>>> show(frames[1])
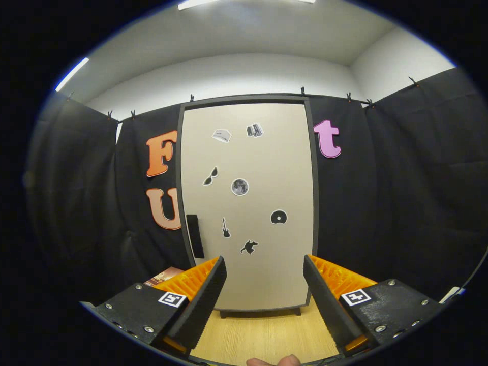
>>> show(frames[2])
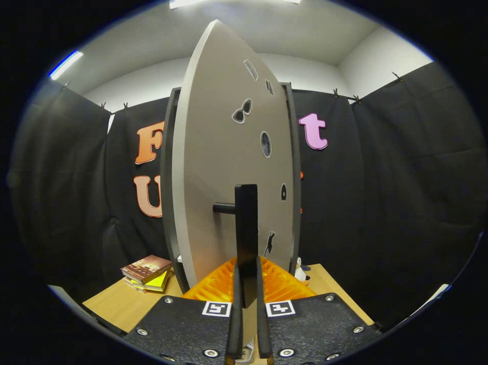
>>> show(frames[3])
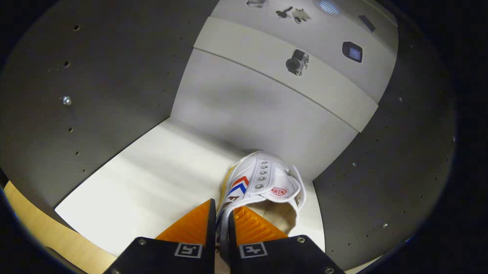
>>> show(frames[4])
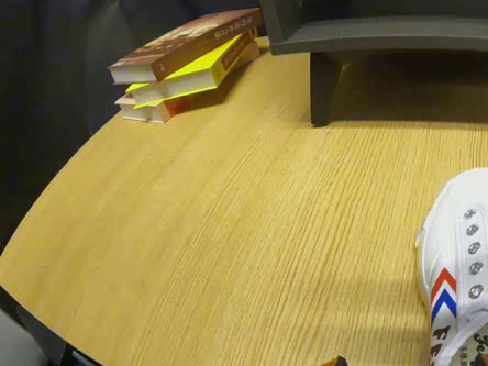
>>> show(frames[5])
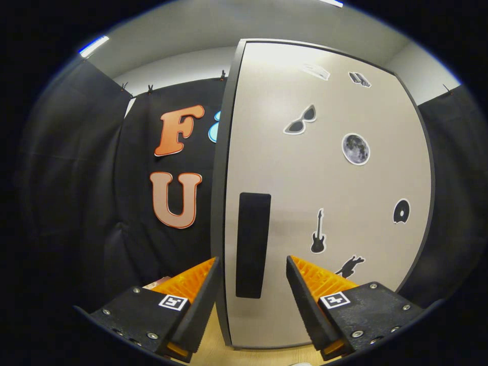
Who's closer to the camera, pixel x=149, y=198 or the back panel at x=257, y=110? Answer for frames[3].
pixel x=149, y=198
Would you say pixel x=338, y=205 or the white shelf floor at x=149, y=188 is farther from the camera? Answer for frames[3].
pixel x=338, y=205
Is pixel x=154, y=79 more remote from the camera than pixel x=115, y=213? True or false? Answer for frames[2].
True
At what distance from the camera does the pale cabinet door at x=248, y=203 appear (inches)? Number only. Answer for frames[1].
17.0
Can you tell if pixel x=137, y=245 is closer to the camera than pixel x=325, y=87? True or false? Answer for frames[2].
True
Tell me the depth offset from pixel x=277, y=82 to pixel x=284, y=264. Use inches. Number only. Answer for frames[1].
-30.8
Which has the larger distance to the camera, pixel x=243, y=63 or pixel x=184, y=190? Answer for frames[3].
pixel x=243, y=63
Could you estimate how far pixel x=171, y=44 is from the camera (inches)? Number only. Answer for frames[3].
6.4
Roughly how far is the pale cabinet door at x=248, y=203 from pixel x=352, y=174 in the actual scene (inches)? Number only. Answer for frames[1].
37.9
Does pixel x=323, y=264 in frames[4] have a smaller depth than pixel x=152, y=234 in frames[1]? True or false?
True
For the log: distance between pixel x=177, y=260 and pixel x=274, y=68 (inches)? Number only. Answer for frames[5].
35.4
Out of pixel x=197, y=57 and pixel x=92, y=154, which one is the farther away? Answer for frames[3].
pixel x=197, y=57
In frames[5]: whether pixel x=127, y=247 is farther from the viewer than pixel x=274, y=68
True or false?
True
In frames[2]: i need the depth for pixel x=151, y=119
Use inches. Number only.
38.0
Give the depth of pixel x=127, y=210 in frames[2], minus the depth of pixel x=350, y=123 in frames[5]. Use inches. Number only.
29.2
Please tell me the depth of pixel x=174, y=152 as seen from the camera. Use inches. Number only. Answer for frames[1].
41.4
